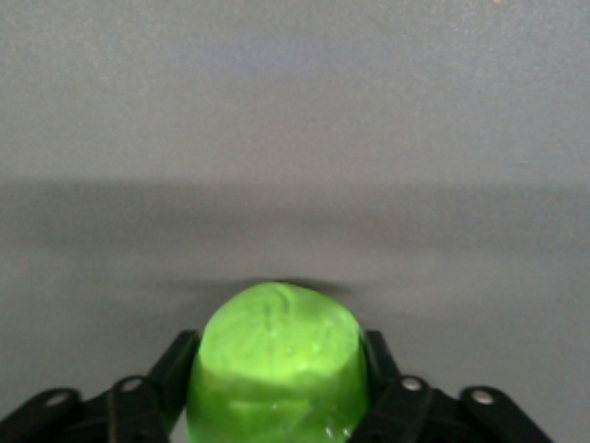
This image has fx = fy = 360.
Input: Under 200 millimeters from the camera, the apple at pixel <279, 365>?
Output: Yes
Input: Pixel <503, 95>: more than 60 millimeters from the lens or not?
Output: Yes
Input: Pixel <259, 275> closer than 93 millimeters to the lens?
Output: No
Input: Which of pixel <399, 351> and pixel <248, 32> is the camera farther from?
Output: Pixel <399, 351>
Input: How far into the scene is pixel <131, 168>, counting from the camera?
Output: 153 millimeters
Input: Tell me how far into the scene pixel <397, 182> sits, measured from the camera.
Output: 158 millimeters
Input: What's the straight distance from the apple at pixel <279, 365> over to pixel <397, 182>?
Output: 92 millimeters
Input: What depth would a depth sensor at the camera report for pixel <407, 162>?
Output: 155 millimeters
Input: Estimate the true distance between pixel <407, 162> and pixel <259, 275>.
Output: 84 millimeters
